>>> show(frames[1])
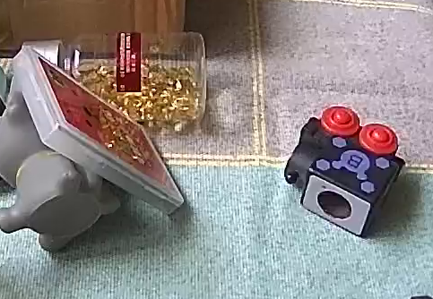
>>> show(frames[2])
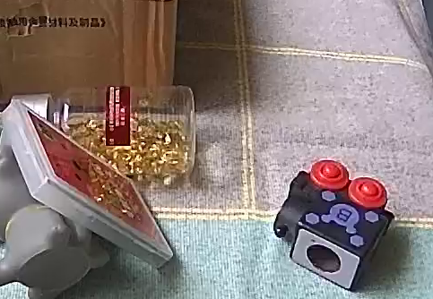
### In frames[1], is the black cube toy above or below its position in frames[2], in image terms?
above

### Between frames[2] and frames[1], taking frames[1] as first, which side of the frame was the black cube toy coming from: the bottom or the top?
the top

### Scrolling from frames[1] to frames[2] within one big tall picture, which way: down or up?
up

